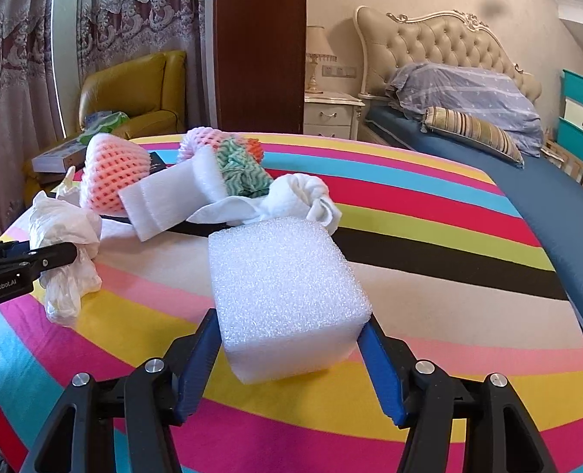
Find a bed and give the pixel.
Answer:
(516, 194)

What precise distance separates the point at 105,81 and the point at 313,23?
1.47 m

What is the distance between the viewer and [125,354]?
0.13 metres

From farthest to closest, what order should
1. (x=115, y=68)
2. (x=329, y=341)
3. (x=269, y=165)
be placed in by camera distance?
(x=115, y=68)
(x=269, y=165)
(x=329, y=341)

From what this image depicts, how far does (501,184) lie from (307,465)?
3.202ft

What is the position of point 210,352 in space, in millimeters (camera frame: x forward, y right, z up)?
(95, -32, -46)

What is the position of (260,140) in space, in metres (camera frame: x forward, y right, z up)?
(0.440, -0.054, 0.167)

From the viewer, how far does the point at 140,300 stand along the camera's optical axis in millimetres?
168

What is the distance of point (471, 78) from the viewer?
3.892ft

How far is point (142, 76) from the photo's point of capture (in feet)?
4.08

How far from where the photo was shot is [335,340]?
0.343ft

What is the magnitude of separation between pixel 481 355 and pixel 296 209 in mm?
171

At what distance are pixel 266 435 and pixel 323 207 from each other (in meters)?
0.15

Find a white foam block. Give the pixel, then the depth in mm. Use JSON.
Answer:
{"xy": [287, 296], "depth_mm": 107}

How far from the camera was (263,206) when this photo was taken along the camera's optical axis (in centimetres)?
20.2

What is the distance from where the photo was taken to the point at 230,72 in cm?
65.7

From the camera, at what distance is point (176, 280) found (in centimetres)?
18.6

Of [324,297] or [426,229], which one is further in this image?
[426,229]

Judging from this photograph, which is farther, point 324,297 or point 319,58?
point 319,58
